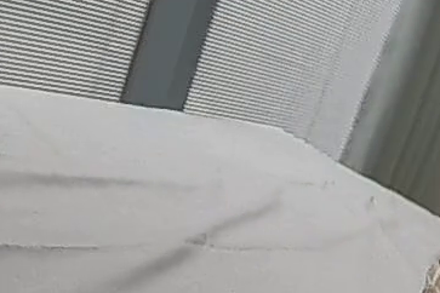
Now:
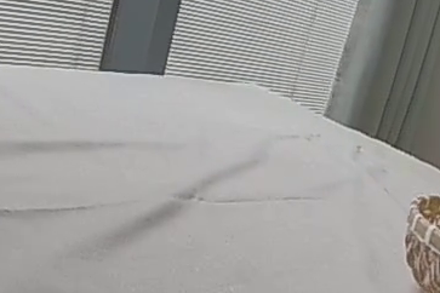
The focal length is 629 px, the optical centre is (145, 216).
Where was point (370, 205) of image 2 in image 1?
[380, 260]
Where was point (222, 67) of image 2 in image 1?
[243, 105]
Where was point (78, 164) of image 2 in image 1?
[93, 199]
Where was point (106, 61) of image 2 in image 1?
[128, 91]
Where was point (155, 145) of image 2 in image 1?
[171, 184]
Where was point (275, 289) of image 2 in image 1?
out of view
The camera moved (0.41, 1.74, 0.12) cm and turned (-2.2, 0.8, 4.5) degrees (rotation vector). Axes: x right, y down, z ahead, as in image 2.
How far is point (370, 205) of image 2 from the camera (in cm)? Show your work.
In image 1: (380, 260)
Lens distortion: too large to triangulate
Depth by eye ≈ 82.2 cm
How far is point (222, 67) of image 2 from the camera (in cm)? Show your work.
In image 1: (243, 105)
Lens distortion: small
Without the rotation = (243, 105) rotated by (2.2, -0.8, -4.5) degrees = (225, 73)
Shift in y = 73 − 67 = 6 px, too small to triangulate
Depth by eye ≈ 160.5 cm
